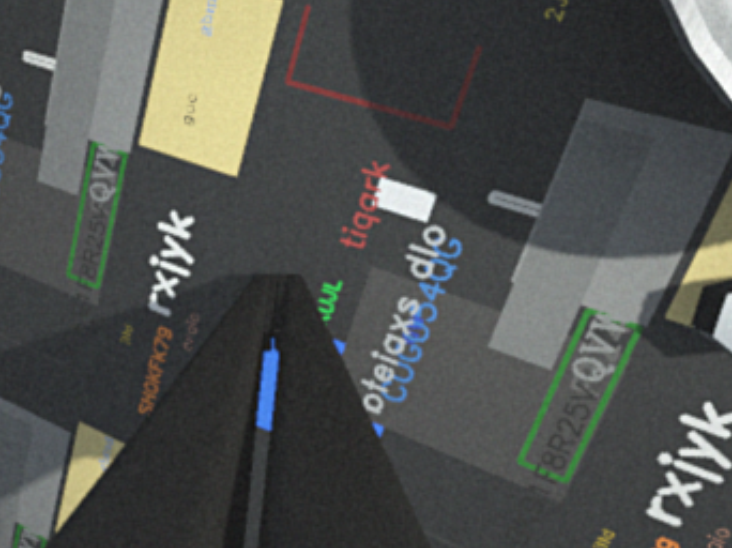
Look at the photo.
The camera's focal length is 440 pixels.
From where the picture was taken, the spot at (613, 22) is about 12.1 cm away.
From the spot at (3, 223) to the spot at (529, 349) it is 19.8 cm.
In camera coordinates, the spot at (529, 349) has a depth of 14.2 cm.
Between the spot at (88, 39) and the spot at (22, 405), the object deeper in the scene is the spot at (22, 405).
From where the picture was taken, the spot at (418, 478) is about 15.5 cm away.
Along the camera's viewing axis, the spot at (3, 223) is 15.5 cm out.
